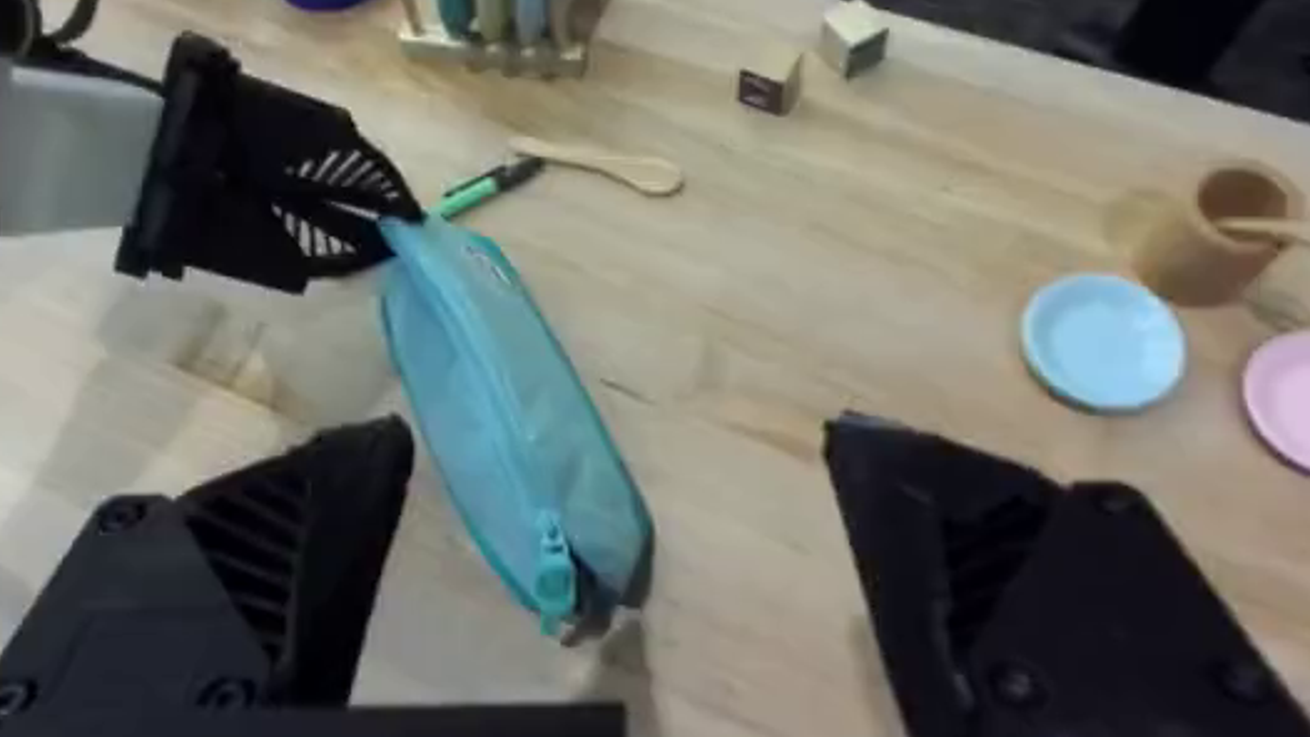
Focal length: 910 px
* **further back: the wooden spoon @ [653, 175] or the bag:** the wooden spoon
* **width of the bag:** 3.1 inches
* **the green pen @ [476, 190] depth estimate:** 21.9 inches
